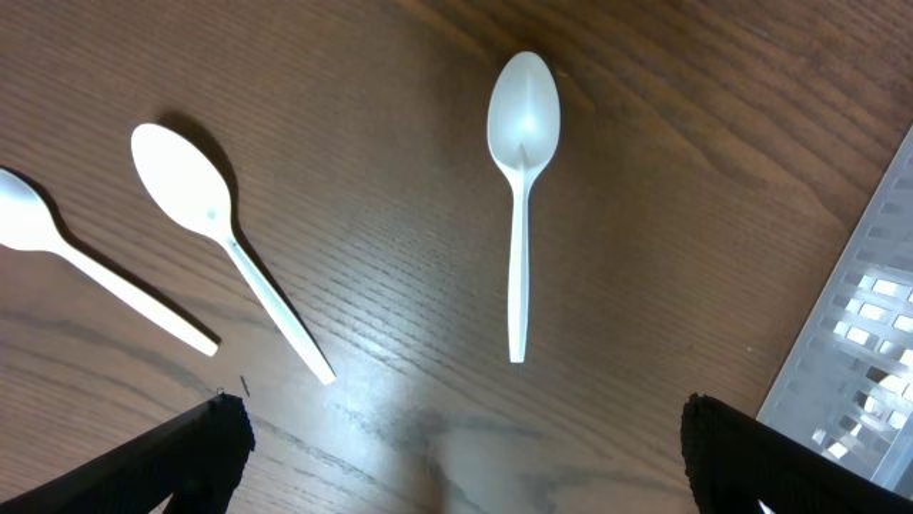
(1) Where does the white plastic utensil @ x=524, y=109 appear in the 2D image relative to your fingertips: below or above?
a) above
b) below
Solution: a
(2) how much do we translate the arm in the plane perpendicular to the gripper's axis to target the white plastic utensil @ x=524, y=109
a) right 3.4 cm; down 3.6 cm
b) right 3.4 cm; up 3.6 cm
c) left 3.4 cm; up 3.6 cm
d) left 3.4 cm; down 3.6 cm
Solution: b
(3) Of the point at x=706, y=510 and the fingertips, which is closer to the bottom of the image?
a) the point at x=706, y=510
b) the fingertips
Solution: a
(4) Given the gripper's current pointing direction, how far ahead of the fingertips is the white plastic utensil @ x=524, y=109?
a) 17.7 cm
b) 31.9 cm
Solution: a
